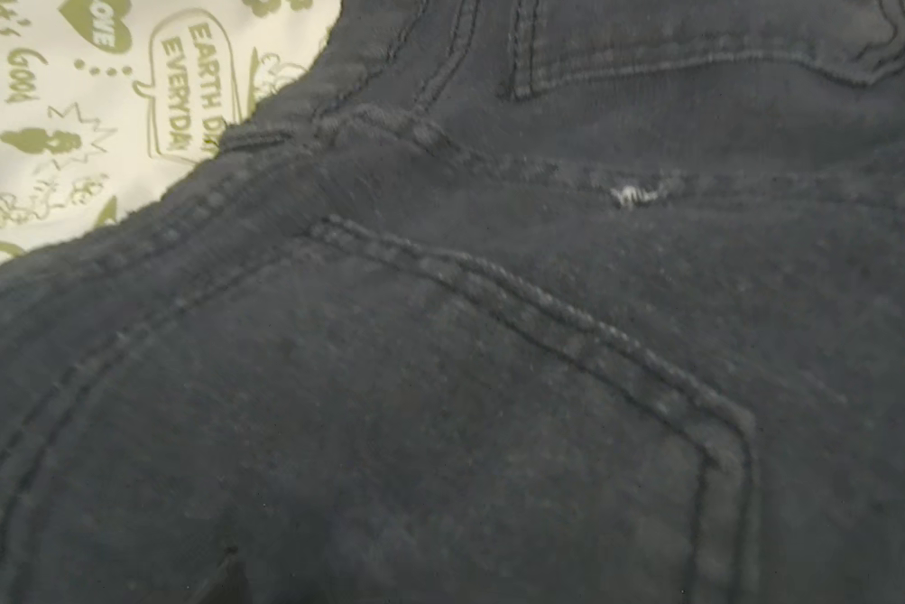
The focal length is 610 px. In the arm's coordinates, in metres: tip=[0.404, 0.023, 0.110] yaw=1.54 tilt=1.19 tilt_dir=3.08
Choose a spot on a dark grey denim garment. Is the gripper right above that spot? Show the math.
Dark grey denim garment: at (612, 343)
Where the gripper would land: (532, 583)
Gap right in the image ≈ 0.013 m
Gap up in the image ≈ 0.032 m
Image right, in the arm's axes = (cos(yaw), sin(yaw)) = (cos(1.54), sin(1.54)) = (0.031, 1.000)
Image up, in the arm's axes = (-sin(yaw), cos(yaw)) = (-1.000, 0.031)
Move = gap right · image right + gap up · image up = 0.013 · (0.031, 1.000) + 0.032 · (-1.000, 0.031) = (-0.032, 0.014) m
Goal = tip + move = (0.404, 0.023) + (-0.032, 0.014) = (0.372, 0.037) m
Length of the move = √((-0.032)² + 0.014²) = 0.035 m
Lined up (within 0.02 m)? 0.035 ≥ 0.02, so no
